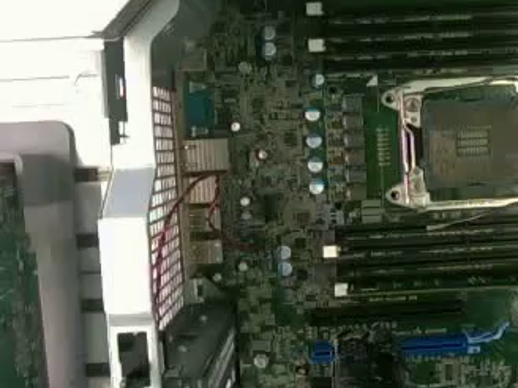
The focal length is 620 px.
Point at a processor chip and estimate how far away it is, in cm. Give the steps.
Position in the image: (472, 138)
Edge pixels: (472, 100), (472, 186)
Size in the image = 186 − 100 = 86 px
Real size ≈ 5.0 cm
Distance = focal length × real size / size in the image = 620 × 5.0 / 86 = 36.0 cm
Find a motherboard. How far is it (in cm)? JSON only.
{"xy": [455, 174], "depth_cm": 35.8}
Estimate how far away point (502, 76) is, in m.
0.357
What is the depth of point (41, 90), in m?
0.371
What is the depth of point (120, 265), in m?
0.208
